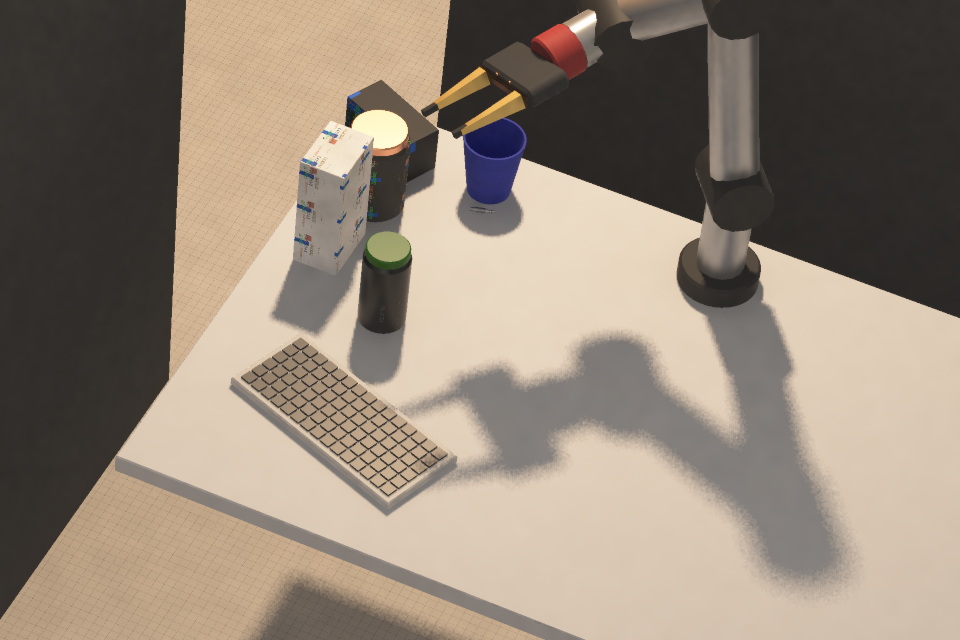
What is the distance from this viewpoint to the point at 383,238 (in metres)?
5.52

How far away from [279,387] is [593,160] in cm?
98.0

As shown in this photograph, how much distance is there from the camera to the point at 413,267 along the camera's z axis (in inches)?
223.72

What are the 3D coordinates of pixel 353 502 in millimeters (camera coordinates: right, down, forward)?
(-166, 240, 5370)

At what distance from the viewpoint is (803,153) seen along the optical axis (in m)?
6.10

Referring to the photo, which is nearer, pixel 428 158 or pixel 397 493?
pixel 397 493

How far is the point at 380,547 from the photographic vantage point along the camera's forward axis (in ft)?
17.45

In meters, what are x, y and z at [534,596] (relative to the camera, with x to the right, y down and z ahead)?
(0.070, 0.357, 5.284)

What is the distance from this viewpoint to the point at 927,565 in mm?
5379

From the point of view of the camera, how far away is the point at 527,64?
5.40 m

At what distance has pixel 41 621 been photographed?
20.190ft

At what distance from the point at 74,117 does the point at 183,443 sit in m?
0.54

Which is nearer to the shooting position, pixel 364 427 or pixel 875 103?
pixel 364 427

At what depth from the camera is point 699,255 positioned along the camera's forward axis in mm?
5668

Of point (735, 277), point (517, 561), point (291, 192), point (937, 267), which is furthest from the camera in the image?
point (291, 192)

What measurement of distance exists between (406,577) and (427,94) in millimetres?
1880

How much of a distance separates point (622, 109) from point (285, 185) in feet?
2.83
